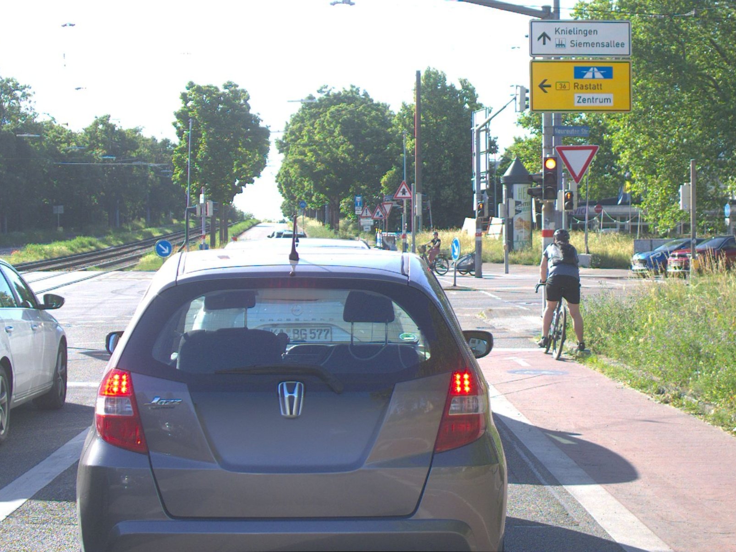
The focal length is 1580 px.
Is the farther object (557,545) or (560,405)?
(560,405)

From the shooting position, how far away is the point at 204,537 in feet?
18.7

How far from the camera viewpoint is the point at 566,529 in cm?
865

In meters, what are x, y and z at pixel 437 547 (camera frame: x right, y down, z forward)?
(0.26, 0.99, 5.81)

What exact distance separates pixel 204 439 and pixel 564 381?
1242 centimetres

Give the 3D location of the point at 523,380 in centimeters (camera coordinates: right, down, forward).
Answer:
(175, 117, 1776)

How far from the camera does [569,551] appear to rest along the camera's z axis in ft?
26.5

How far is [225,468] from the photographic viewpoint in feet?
18.5

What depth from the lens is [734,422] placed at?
1354cm

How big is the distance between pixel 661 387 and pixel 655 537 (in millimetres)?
8340

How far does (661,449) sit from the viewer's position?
12264 millimetres

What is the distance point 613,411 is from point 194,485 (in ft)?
31.1

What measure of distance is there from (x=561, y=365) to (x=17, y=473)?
1038 centimetres

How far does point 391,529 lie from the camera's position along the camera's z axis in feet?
18.9

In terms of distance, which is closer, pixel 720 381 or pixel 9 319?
pixel 9 319

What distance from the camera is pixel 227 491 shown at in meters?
5.73

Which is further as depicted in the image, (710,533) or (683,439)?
(683,439)

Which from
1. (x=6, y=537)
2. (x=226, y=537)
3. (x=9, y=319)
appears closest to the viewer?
(x=226, y=537)

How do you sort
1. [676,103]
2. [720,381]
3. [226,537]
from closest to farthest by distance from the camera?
[226,537] → [720,381] → [676,103]

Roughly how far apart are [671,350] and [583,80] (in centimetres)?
1380

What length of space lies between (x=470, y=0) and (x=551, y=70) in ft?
6.80

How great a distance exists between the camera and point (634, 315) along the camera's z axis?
768 inches

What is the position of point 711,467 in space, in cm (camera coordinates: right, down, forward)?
(241, 133, 1106)
